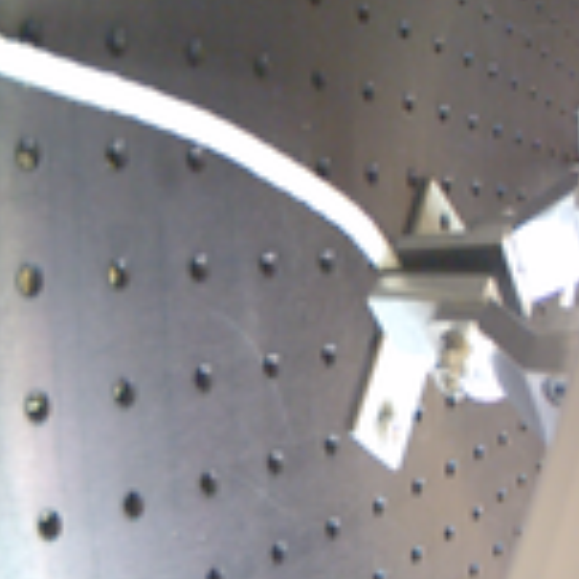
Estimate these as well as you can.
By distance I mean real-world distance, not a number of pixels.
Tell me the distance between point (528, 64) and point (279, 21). Close to 0.187 m.
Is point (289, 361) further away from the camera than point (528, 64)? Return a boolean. False
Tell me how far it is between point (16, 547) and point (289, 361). roughly 0.094 m
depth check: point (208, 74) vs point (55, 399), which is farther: Probably point (208, 74).
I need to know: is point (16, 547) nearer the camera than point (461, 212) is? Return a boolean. True
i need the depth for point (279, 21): Its depth is about 0.162 m.
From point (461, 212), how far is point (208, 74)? About 0.131 m.
